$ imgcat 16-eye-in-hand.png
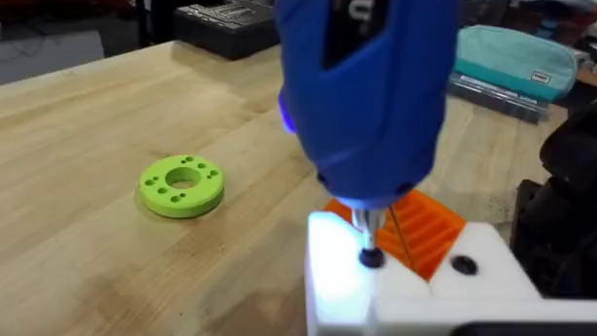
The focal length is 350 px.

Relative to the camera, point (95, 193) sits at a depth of 37.5 centimeters.
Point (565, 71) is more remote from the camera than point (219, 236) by 31.0 centimeters.
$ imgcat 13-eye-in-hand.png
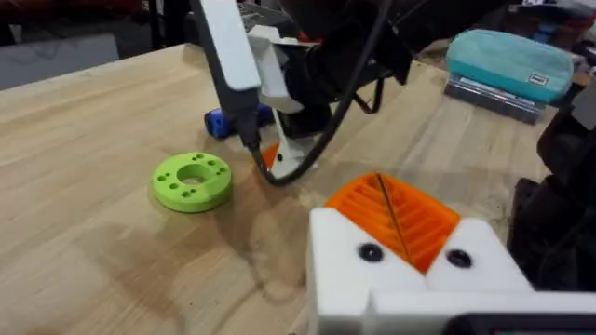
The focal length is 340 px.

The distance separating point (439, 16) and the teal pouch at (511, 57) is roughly 53.6 centimeters.
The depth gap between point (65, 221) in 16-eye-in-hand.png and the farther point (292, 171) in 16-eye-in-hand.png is 11.8 centimeters.
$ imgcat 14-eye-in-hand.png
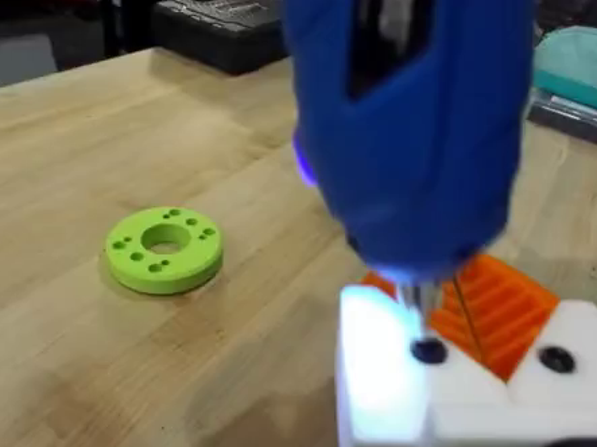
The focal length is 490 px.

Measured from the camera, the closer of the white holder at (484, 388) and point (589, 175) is the white holder at (484, 388).
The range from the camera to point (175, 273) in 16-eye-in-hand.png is 31.5 centimeters.
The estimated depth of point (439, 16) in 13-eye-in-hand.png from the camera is 26.6 centimeters.
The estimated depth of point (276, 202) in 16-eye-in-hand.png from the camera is 41.0 centimeters.
